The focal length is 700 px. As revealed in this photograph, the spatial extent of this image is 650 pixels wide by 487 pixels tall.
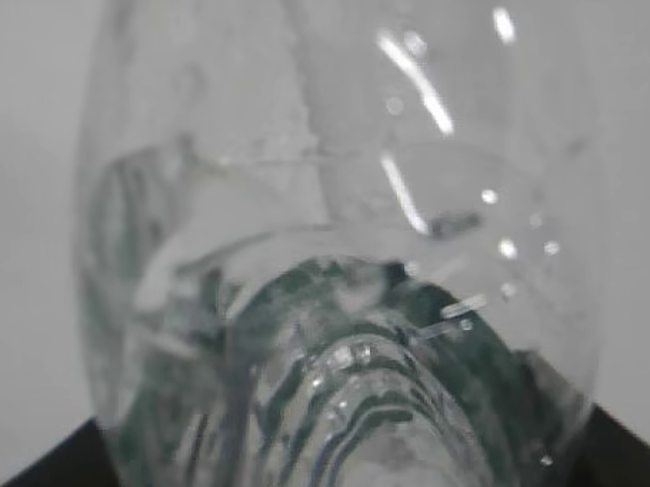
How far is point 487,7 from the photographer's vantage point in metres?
0.380

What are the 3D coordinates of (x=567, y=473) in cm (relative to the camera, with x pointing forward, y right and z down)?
(8.7, 3.0, 2.8)

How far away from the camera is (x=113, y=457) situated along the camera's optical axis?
0.087m

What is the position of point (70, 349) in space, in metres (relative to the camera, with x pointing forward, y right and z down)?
(0.303, -0.107, 0.045)

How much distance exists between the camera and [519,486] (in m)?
0.106

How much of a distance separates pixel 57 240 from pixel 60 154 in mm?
48

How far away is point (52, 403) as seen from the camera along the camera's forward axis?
0.931 feet

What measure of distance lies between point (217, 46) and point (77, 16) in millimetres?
94

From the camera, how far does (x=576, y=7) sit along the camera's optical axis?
0.379 meters

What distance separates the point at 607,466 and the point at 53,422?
0.809ft

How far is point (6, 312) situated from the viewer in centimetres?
28.2

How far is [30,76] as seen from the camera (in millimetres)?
348

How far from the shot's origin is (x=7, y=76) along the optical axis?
13.15 inches

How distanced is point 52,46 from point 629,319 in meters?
0.344

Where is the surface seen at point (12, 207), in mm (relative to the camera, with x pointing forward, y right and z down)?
(305, -133, -15)

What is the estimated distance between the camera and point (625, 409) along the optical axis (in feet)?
1.291

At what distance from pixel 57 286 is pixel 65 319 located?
0.015 m
